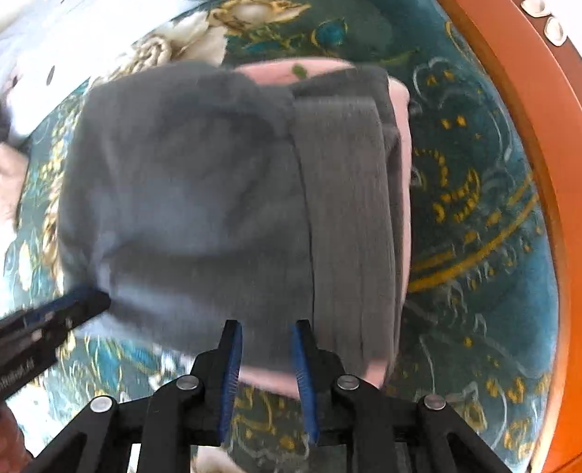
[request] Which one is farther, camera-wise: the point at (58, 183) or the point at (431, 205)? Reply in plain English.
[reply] Probably the point at (58, 183).
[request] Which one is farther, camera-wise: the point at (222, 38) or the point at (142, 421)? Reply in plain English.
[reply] Probably the point at (222, 38).
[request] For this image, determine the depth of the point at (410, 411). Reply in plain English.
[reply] Approximately 67 millimeters.
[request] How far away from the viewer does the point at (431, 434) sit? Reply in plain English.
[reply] Looks like 54 millimeters.
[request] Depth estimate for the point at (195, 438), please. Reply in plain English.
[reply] It's roughly 60 millimeters from the lens.
